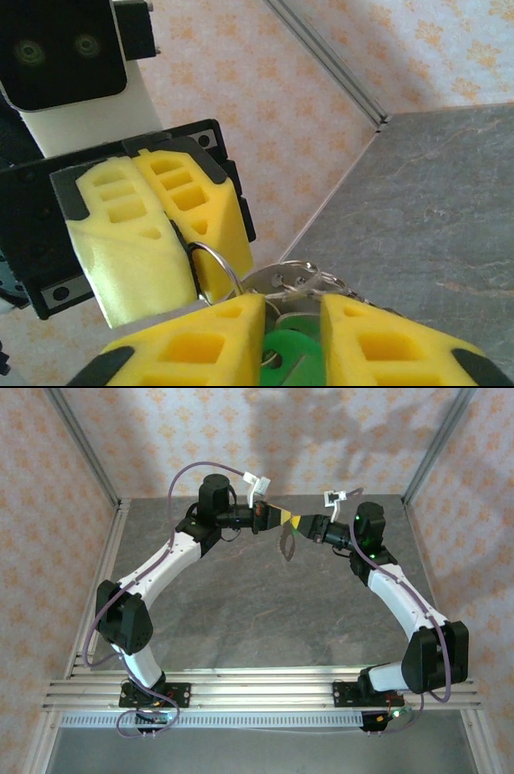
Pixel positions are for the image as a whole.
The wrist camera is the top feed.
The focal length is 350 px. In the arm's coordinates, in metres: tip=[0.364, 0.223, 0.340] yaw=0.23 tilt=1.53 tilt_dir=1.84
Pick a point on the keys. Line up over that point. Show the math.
Keys: pixel (289, 281)
Spot straight below the gripper: (300, 316)
Offset right in the image ~ -0.003 m
Offset up in the image ~ 0.014 m
Image right, in the arm's axes = (cos(yaw), sin(yaw)) = (cos(0.23), sin(0.23)) = (0.974, 0.228)
Image up, in the arm's axes = (-sin(yaw), cos(yaw)) = (-0.228, 0.974)
Move = offset right * image right + offset up * image up = -0.003 * (0.974, 0.228) + 0.014 * (-0.228, 0.974) = (-0.006, 0.013) m
Target = tip + move = (0.364, 0.223) + (-0.006, 0.013) = (0.358, 0.236) m
Length of the move = sqrt((-0.006)**2 + 0.013**2) = 0.014 m
Lined up to begin with (within 0.02 m)? 0.014 < 0.02, so yes
